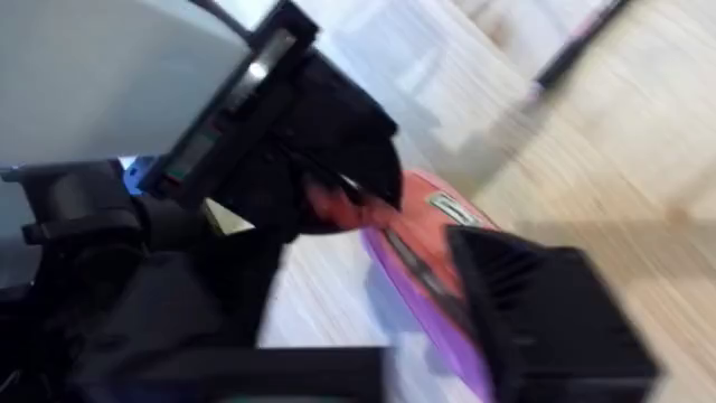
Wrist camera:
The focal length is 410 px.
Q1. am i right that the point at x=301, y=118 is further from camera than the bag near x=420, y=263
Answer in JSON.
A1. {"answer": false}

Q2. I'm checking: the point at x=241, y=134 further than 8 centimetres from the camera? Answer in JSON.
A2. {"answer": true}

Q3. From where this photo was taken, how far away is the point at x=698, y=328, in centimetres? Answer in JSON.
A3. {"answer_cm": 24.8}

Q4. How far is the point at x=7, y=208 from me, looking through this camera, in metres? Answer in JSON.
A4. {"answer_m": 0.253}

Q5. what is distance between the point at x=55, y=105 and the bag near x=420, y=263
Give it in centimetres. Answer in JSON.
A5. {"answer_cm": 17.3}

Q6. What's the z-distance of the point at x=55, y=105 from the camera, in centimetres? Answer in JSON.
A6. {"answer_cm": 10.9}

